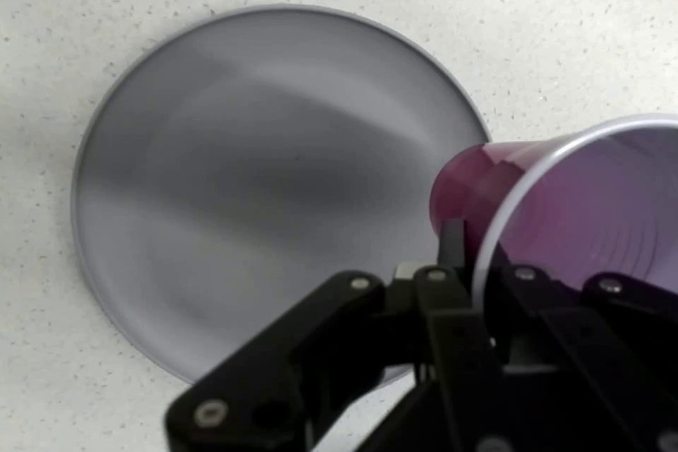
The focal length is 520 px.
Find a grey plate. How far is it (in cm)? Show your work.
Position in the image: (275, 134)
Edge pixels: (80, 261), (447, 73)
Apparent size = √((447 - 80)² + (261 - 73)²) = 412 px
Real size ≈ 25.2 cm
Depth = focal length · real size / apparent size = 520 · 25.2 / 412 = 31.8 cm
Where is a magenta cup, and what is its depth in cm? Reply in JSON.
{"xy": [643, 197], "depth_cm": 19.3}
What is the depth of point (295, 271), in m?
0.35
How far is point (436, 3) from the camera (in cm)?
30.4
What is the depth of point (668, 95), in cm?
33.7
